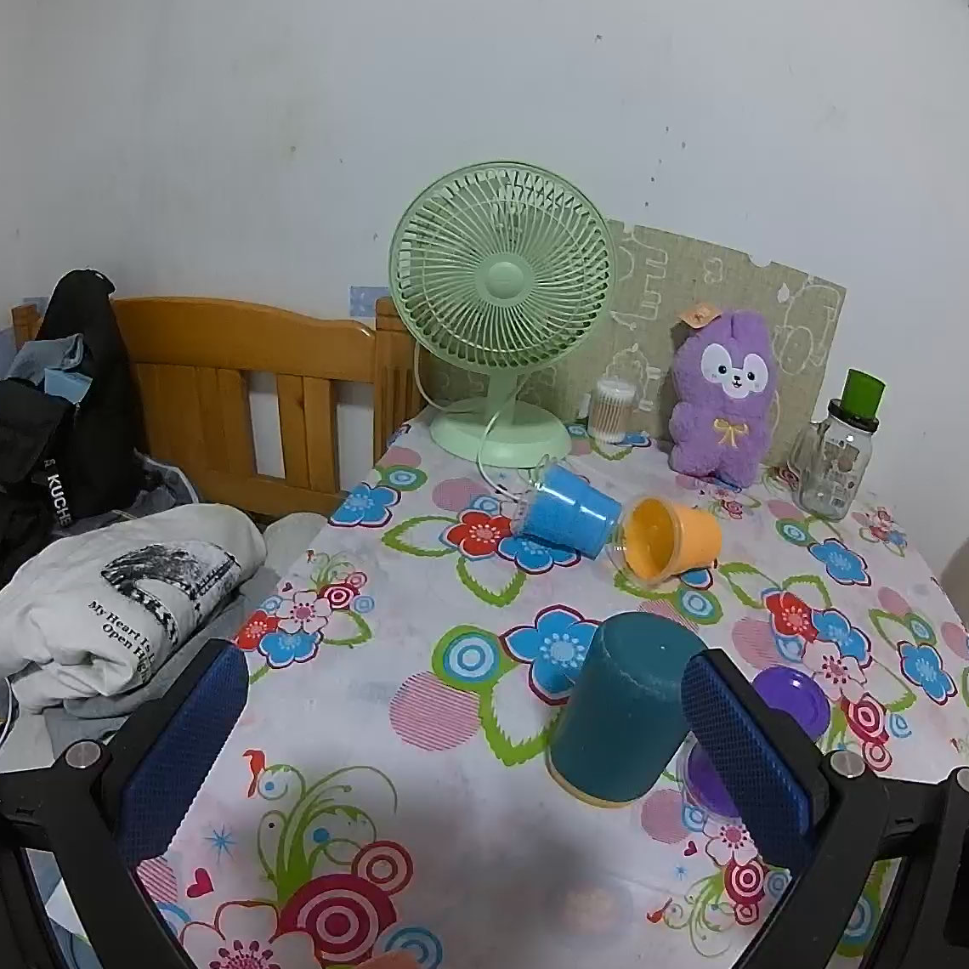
In a selfie-style mirrored version of this photo, is the purple plush toy on the left side?
Yes.
If the photo is rotated 90 degrees clockwise, which ends up farther right: the blue cup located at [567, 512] or the green desk fan?
The green desk fan.
Taking x as the pixel column, increasing rightward, which object would argmin over x return: the green desk fan or the purple plush toy?
The green desk fan.
Would a negative result for the width of the blue cup minus the width of the purple plush toy indicate a calculation mistake?
No.
If both sat the same distance from one lamp, which of the blue cup or the purple plush toy would cast the larger shadow?
The purple plush toy.
